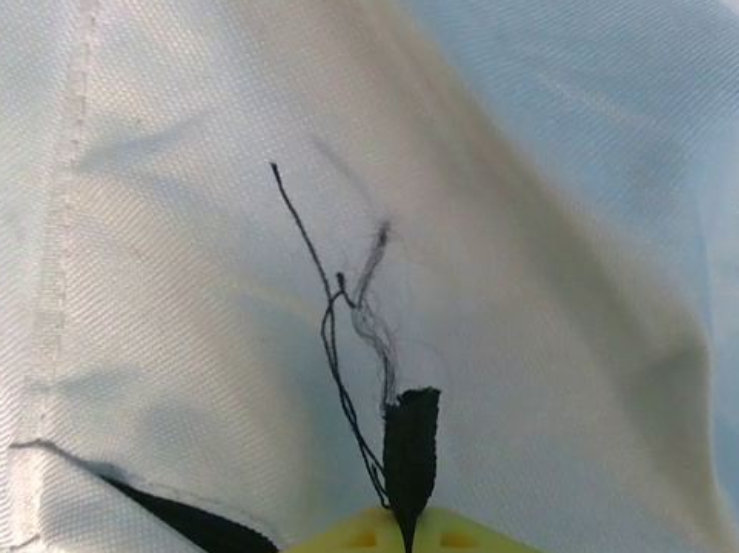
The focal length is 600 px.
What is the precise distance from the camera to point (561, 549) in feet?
0.434

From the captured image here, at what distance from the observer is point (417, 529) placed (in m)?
0.080

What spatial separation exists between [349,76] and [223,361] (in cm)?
6.5

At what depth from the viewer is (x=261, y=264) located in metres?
0.125

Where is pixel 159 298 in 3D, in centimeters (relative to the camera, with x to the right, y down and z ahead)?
(-4.1, 0.5, 12.0)

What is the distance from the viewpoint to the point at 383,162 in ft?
0.417

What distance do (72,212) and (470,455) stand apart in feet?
0.326

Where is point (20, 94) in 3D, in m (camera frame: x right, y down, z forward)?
(-0.066, -0.034, 0.119)

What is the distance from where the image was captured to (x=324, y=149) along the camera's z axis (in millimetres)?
128

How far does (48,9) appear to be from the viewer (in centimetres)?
11.7

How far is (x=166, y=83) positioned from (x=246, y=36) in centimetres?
1.9

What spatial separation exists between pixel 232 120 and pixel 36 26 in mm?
38

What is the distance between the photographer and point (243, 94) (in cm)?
12.5

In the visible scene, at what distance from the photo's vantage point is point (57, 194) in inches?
4.64

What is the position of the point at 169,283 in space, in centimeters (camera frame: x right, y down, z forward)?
(-3.9, 0.2, 12.1)

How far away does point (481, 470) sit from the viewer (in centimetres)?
13.9

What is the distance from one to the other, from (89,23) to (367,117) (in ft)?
0.180

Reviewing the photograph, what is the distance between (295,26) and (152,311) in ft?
0.210
